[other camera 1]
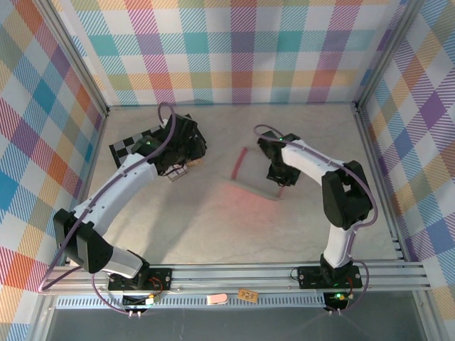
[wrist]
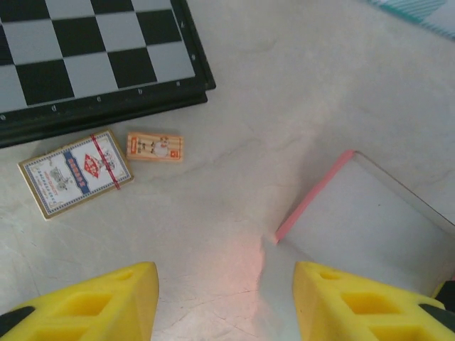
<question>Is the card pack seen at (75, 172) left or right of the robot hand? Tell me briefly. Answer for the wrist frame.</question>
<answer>Hmm, left.</answer>
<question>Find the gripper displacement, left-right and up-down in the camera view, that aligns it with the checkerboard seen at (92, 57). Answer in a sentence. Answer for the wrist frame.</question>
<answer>The move is 5.0 inches to the left and 2.1 inches up.</answer>
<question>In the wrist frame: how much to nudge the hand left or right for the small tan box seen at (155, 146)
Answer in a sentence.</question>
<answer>My estimate is 2.9 inches to the left.</answer>
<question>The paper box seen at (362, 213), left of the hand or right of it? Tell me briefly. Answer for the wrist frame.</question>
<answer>Right, as far as I can tell.</answer>
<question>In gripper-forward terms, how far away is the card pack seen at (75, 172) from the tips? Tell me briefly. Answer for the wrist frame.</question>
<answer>The card pack seen at (75, 172): 6.8 inches.</answer>
